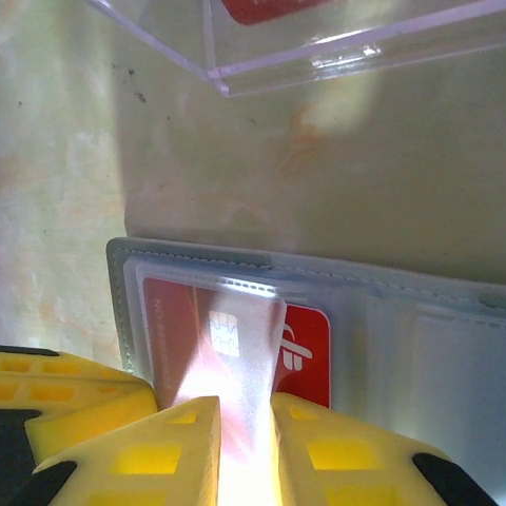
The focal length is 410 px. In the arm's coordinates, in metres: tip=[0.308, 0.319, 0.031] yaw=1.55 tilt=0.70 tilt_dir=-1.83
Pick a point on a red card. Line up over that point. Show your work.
Red card: pixel (304, 361)
Where the gripper would land: (263, 398)
Gap right in the image ≈ 0.011 m
Gap up in the image ≈ 0.013 m
Image right, in the arm's axes = (cos(yaw), sin(yaw)) = (cos(1.55), sin(1.55)) = (0.021, 1.000)
Image up, in the arm's axes = (-sin(yaw), cos(yaw)) = (-1.000, 0.021)
Move = gap right × image right + gap up × image up = 0.011 × (0.021, 1.000) + 0.013 × (-1.000, 0.021) = (-0.013, 0.011) m
New position = tip + move = (0.308, 0.319) + (-0.013, 0.011) = (0.295, 0.330) m
Length of the move = √((-0.013)² + 0.011²) = 0.017 m
Lined up to begin with (within 0.02 m)? 0.017 < 0.02, so yes
